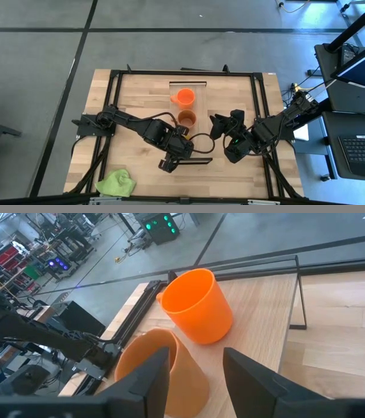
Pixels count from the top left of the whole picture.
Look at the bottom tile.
Prompt: What's the sideways correction so the jaws line up with the brown mug located at (x=189, y=386) (centimeters)?
Response: 0.2 centimeters left

Prompt: How far past the fingertips, in the pointing direction, is the orange mug located at (x=196, y=311) (centimeters)?
Response: 15.0 centimeters

Prompt: tcp to the brown mug located at (x=189, y=386) along the approach axis, how far
Use centimeters.
Response: 8.3 centimeters

Prompt: Along the gripper frame's vertical axis, how far is the brown mug located at (x=189, y=386) from where the gripper points (centimeters)?
Response: 8.9 centimeters down

